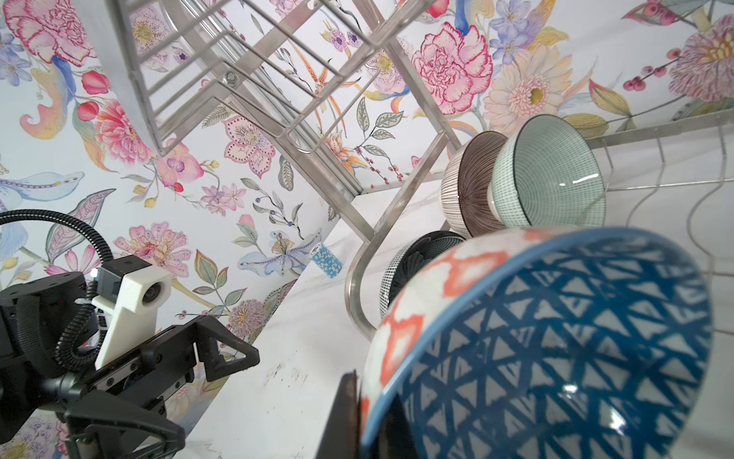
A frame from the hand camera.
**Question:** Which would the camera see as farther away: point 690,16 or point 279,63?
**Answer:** Point 279,63

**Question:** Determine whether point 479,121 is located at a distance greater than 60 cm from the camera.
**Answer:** No

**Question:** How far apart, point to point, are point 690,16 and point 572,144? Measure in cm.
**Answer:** 18.7 cm

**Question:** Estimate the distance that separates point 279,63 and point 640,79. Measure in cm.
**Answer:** 66.2 cm

